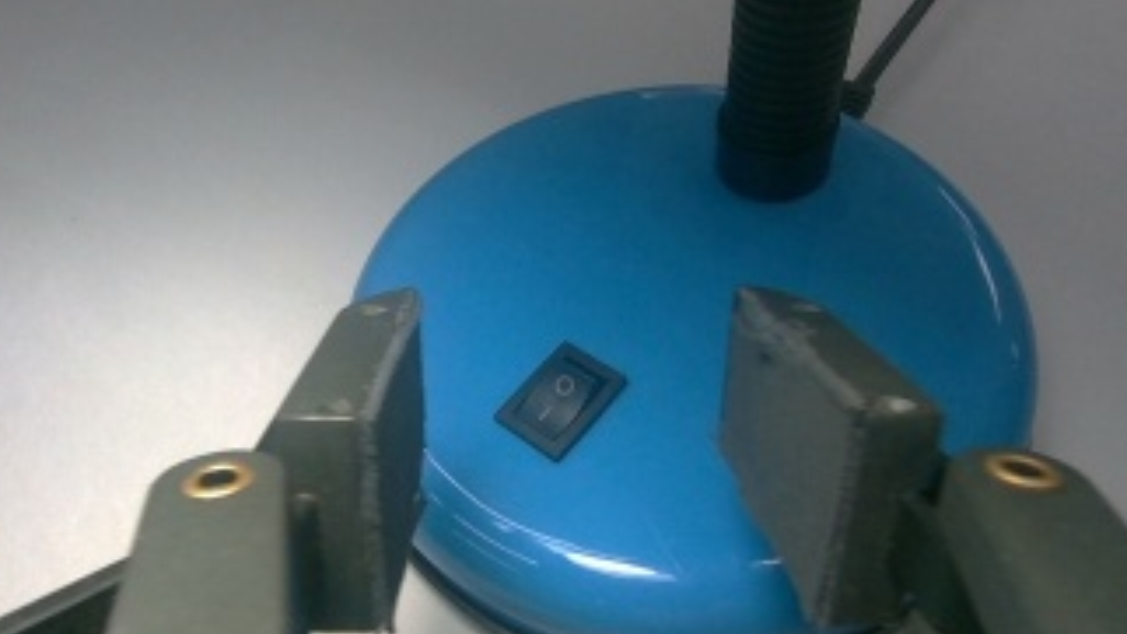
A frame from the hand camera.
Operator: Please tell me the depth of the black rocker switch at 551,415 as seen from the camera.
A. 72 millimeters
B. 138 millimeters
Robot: B
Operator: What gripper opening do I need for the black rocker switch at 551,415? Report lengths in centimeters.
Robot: 1.9 centimeters.
